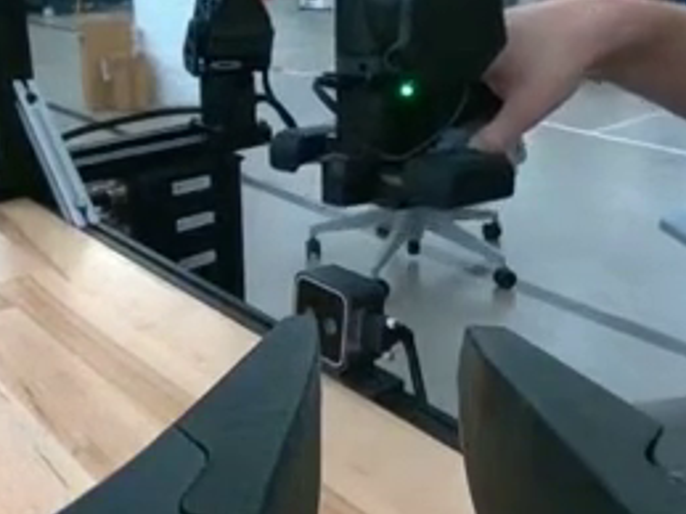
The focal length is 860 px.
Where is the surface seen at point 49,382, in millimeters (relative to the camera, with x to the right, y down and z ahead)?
(-167, 71, 485)

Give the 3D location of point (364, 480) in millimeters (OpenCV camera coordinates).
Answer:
(9, 105, 413)

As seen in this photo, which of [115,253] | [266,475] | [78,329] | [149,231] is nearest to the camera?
[266,475]

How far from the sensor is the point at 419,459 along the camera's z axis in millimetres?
429

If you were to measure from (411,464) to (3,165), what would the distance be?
0.523 metres

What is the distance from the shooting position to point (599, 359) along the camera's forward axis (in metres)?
2.155

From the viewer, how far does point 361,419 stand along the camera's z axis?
0.460m

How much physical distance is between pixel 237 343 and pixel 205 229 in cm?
42.3

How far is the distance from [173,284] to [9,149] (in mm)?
268

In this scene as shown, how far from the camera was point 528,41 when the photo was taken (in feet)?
1.504

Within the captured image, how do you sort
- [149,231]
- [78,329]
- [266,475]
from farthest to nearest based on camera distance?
[149,231] → [78,329] → [266,475]

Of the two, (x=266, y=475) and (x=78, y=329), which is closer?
(x=266, y=475)

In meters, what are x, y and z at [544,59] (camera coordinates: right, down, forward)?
(0.107, -0.106, 0.458)

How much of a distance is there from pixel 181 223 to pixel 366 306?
1.604ft

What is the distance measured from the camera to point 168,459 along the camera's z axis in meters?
0.069

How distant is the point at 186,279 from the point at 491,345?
1.767ft

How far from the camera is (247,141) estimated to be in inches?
37.86

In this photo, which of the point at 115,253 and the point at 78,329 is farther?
the point at 115,253

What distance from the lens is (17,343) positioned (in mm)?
528

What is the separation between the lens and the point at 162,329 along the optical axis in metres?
0.551

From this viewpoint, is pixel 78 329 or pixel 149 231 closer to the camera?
pixel 78 329

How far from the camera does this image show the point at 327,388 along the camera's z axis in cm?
48.5
